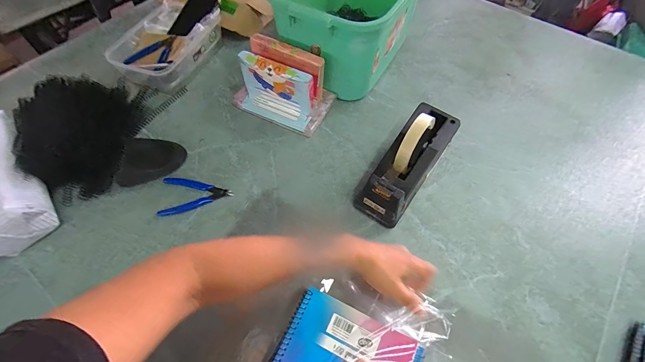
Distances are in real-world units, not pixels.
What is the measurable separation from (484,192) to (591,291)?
0.670 ft

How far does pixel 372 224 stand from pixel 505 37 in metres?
0.64

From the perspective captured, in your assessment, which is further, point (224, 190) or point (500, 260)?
point (224, 190)

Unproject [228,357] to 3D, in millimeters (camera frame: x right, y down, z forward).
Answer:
(-124, 232, 401)

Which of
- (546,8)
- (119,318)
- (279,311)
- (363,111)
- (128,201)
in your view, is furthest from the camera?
(546,8)

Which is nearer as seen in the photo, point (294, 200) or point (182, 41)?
point (294, 200)

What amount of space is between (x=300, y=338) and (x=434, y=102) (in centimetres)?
54.5

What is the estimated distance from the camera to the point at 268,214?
0.53 metres

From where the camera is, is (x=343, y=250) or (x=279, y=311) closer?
(x=343, y=250)

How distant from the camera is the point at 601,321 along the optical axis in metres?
0.44

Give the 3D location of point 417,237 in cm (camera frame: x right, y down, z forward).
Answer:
(15.6, 9.4, 50.3)

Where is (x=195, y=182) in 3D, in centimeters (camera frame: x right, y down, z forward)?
(-22.7, 0.2, 54.8)

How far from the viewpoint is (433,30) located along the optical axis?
31.66 inches

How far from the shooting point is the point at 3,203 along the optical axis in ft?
1.47

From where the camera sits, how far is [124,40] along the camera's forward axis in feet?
2.25

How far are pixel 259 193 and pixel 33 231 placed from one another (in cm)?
35.1

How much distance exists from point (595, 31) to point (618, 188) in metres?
1.89

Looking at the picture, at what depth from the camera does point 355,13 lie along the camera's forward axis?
0.81 meters

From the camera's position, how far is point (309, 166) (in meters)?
0.57

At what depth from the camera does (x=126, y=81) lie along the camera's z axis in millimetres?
689

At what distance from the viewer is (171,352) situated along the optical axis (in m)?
0.38

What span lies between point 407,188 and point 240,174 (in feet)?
0.98

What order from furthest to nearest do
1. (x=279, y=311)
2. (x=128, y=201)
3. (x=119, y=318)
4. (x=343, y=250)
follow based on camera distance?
(x=128, y=201), (x=279, y=311), (x=343, y=250), (x=119, y=318)
